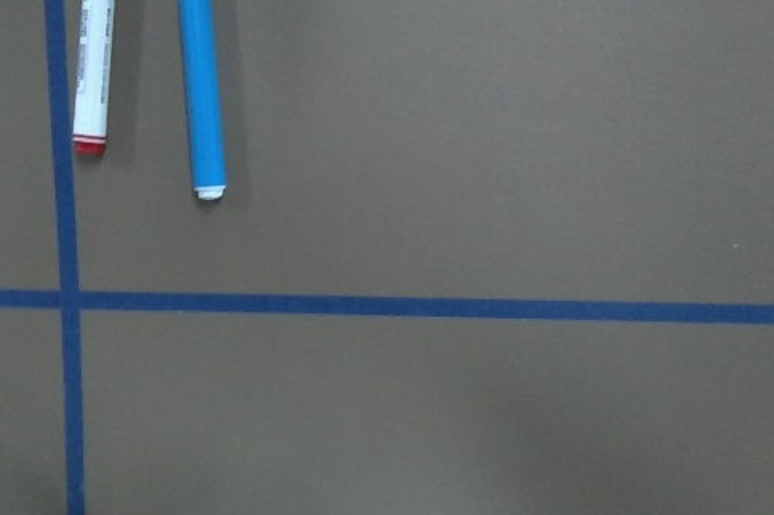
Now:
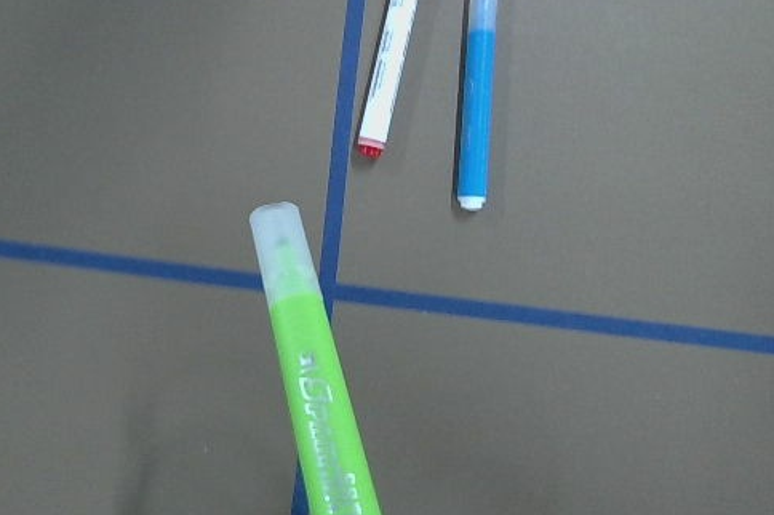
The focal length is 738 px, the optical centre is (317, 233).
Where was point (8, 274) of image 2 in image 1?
out of view
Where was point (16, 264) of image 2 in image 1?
out of view
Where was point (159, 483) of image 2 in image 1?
out of view
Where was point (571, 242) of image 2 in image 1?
[323, 221]
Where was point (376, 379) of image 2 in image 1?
[134, 387]
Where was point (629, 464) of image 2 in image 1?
[405, 449]
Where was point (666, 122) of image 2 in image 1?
[413, 77]
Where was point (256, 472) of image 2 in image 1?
[25, 493]
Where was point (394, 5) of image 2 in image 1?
out of view
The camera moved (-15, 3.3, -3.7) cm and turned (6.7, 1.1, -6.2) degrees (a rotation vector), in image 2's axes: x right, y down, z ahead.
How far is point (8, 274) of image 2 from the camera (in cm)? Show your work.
In image 1: out of view, so can't triangulate
Depth ~ 42.8 cm
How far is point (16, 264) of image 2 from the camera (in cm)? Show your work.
In image 1: out of view, so can't triangulate
Depth ~ 42.8 cm
